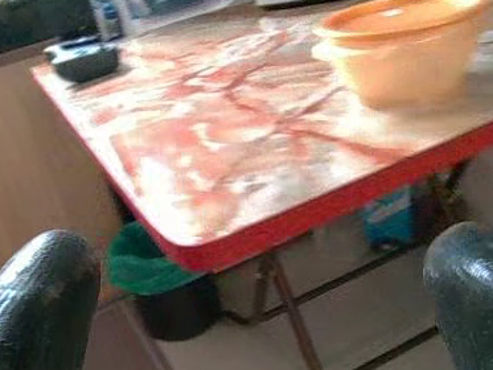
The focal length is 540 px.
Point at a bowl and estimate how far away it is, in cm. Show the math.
Location: (402, 41)
Opposite edges: (316, 57), (475, 43)
Apparent size = √((475 − 316)² + (57 − 43)²) = 160 px
Physical size ≈ 11.1 cm
Distance from the camera = focal length × physical size ÷ apparent size = 540 × 11.1 ÷ 160 = 37.5 cm
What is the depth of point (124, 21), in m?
1.159
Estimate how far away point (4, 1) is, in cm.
114.5
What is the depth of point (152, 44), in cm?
87.8
